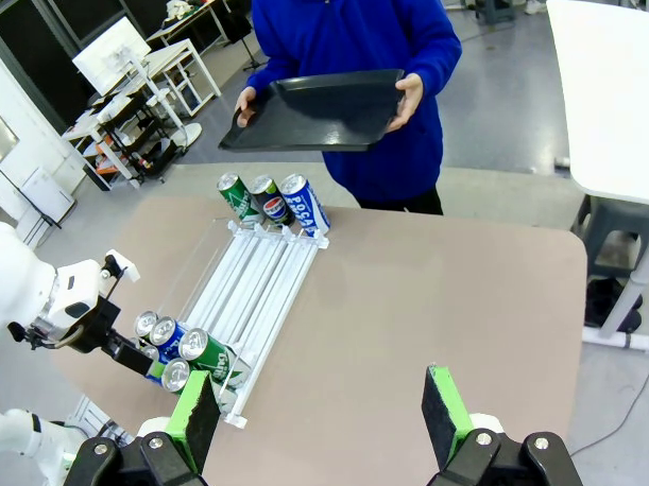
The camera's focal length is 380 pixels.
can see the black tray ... yes
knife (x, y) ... not in the image
